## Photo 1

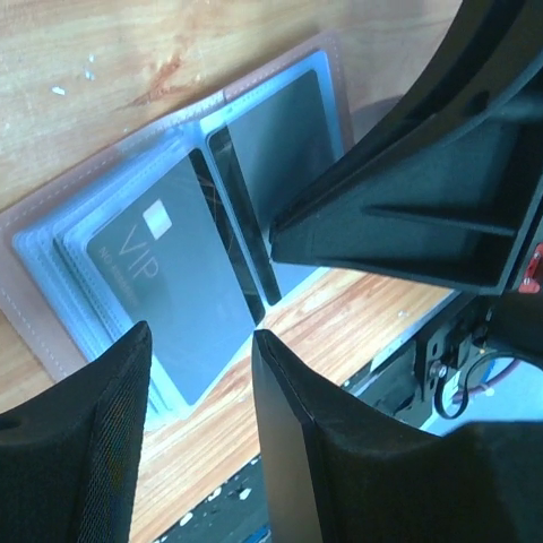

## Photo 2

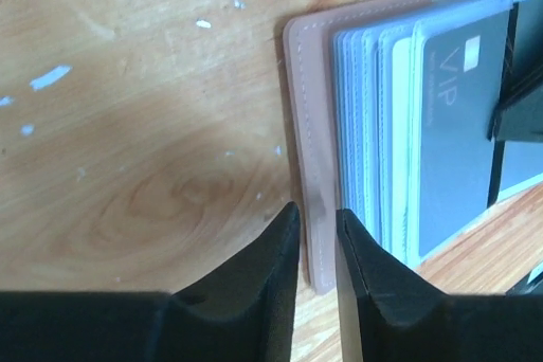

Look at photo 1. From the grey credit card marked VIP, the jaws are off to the right as seen in the photo.
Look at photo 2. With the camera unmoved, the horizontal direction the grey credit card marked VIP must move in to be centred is left.
